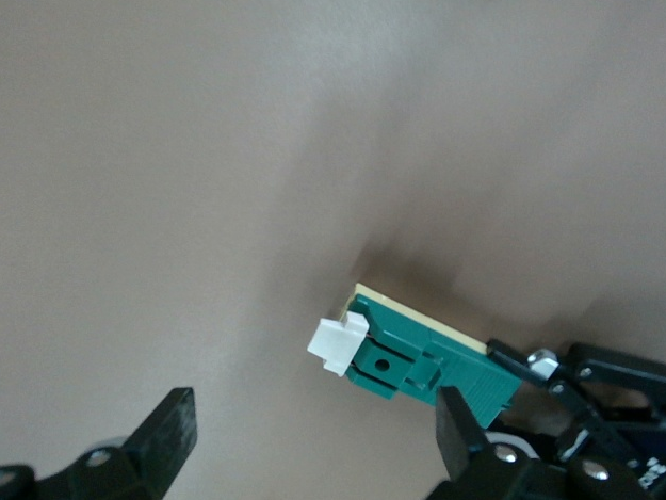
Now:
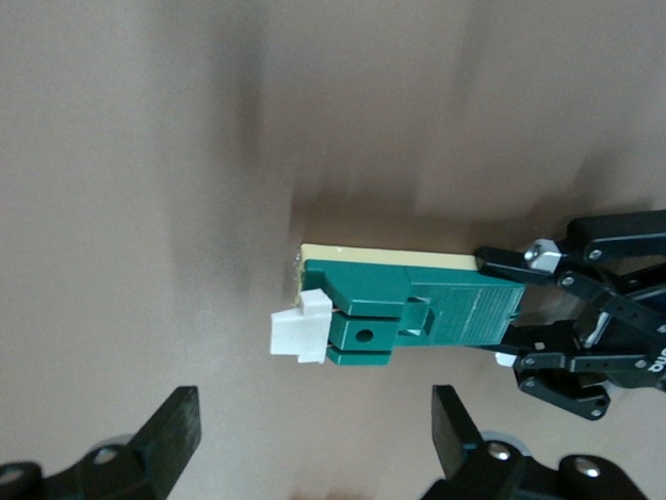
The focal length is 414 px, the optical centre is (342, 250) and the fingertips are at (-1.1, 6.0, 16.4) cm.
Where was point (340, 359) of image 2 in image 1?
[356, 379]
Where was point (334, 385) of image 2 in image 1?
[332, 418]
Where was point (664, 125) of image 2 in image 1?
out of view
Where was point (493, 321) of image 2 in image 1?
[487, 403]
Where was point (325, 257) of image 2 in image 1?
[372, 297]
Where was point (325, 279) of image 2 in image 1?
[368, 311]
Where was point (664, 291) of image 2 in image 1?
[640, 429]
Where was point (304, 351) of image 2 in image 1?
[332, 359]
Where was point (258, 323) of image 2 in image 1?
[298, 333]
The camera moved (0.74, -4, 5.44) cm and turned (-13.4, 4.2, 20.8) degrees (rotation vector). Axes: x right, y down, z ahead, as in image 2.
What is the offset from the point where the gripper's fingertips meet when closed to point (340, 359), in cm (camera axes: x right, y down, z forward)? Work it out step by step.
In image 1: (356, 379)
Lens distortion: small
Corrected for the turn = (356, 379) rotated by (13.4, -4.2, -20.8) degrees = (352, 273)
Disparity in y = 273 − 359 = -86 px
Pixels from centre = 273 − 250 = 23 px
Depth = (focal length × move down − pixels from centre × move ahead) / disparity = (414 × (-4) − 23 × 5.44) / (-86) = (-1656 − 125.12) / (-86) = -1781.12 / (-86) = 20.7 cm
Right of the camera = (x − centre x) × depth / focal length = (340 − 342) × 20.7 / 414 = -0.1 cm
Down from the camera = (y − centre y) × depth / focal length = (359 − 250) × 20.7 / 414 = 5.4 cm
Offset = (right, down, depth) − fingertips = (-0.1, 5.4, 20.7) − (-1.1, 6.0, 16.4) = (1.0, -0.6, 4.3) cm
Is that point where the fingertips would close? no
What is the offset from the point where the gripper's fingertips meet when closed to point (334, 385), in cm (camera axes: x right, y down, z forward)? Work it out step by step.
In image 1: (332, 418)
Lens distortion: small
Corrected for the turn = (332, 418) rotated by (13.4, -4.2, -20.8) degrees = (344, 314)
Disparity in y = 314 − 385 = -71 px
Pixels from centre = 314 − 250 = 64 px
Depth = (focal length × move down − pixels from centre × move ahead) / disparity = (414 × (-4) − 64 × 5.44) / (-71) = (-1656 − 348.16) / (-71) = -2004.16 / (-71) = 28.2 cm
Right of the camera = (x − centre x) × depth / focal length = (334 − 342) × 28.2 / 414 = -0.5 cm
Down from the camera = (y − centre y) × depth / focal length = (385 − 250) × 28.2 / 414 = 9.2 cm
Offset = (right, down, depth) − fingertips = (-0.5, 9.2, 28.2) − (-1.1, 6.0, 16.4) = (0.6, 3.2, 11.8) cm
Is that point where the fingertips would close? no
